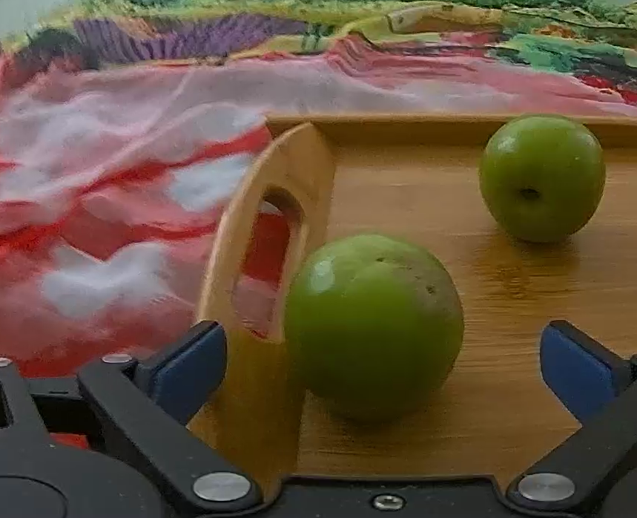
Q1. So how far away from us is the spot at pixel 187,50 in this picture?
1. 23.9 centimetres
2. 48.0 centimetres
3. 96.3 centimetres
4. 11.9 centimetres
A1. 2.

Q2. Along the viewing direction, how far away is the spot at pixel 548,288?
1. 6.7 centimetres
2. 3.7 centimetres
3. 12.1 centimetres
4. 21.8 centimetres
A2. 4.

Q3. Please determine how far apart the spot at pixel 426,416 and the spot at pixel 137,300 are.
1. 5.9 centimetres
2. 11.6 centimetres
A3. 2.

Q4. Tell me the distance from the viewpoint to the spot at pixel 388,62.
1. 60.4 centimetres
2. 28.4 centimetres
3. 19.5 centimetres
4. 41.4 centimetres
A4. 4.

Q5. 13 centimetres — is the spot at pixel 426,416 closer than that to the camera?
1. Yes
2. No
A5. 2.

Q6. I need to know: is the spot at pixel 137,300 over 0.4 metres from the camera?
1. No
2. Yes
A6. 1.

